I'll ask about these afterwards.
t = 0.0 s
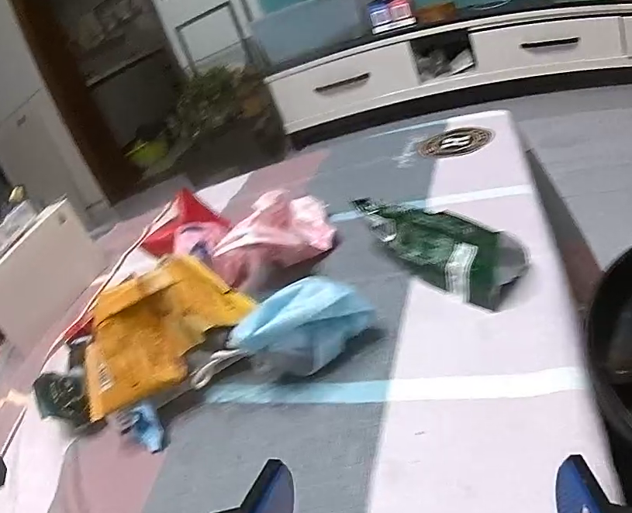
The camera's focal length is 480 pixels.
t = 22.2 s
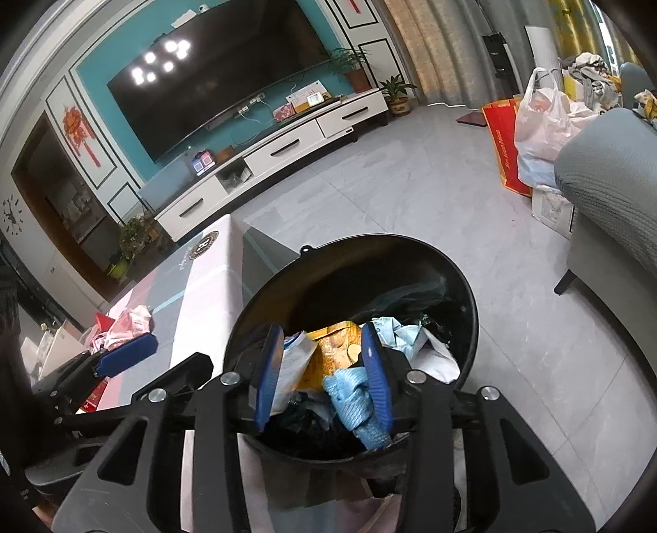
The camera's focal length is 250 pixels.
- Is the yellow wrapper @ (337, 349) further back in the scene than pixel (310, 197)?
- No
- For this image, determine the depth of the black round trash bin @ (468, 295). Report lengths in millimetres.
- Estimated at 159 millimeters.
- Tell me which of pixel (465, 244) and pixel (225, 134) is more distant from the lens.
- That would be pixel (225, 134).
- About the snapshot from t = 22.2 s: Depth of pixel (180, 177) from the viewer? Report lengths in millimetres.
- 1610 millimeters, roughly.
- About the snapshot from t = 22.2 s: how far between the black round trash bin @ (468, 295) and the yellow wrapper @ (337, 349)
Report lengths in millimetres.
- It's about 153 millimeters.
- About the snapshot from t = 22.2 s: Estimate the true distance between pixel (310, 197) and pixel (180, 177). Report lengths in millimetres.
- Just about 1072 millimeters.
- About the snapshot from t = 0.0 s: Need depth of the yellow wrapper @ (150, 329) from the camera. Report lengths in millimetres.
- Roughly 314 millimeters.
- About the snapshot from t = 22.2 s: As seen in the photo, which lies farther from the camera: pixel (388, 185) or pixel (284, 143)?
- Pixel (284, 143) is the more distant one.
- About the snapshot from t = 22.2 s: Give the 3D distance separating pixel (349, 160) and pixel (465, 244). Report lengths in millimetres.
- Close to 1114 millimeters.
